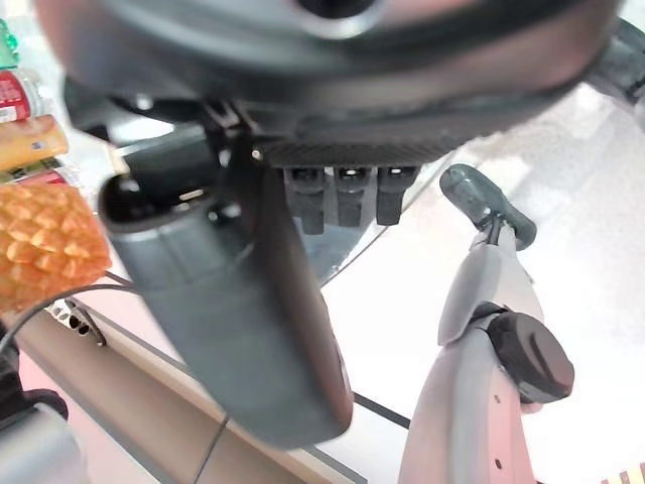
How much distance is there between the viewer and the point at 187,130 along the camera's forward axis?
4.8 cm

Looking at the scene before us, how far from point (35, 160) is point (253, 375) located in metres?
0.521

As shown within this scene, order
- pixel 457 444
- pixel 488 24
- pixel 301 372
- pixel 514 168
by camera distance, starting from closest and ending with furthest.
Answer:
pixel 488 24 < pixel 301 372 < pixel 457 444 < pixel 514 168

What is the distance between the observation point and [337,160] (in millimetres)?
74

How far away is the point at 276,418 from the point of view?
0.069m

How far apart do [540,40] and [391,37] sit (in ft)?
0.067

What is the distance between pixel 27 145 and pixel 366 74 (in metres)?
0.525

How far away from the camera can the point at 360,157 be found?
0.243 ft

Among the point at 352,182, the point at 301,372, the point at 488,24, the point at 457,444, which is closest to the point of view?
the point at 488,24

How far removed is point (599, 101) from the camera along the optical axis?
0.387m

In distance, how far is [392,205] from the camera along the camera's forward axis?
14.2 cm

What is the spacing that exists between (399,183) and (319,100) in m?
0.089

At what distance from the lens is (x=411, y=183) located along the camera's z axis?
0.129m

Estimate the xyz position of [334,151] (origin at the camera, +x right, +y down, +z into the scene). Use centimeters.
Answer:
(0.3, -2.3, 6.9)

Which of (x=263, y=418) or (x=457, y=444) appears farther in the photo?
(x=457, y=444)

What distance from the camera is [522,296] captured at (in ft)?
1.176

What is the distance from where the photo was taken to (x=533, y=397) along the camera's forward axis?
9.73 inches

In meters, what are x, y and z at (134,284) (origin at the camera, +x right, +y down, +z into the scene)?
(-0.030, 0.005, 0.049)

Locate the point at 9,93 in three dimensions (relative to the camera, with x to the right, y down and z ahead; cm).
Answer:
(-38.6, -19.6, 36.7)

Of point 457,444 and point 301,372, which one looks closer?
point 301,372

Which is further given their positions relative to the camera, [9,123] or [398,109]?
[9,123]

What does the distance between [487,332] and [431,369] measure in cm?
6.3

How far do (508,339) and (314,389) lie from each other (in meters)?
0.258
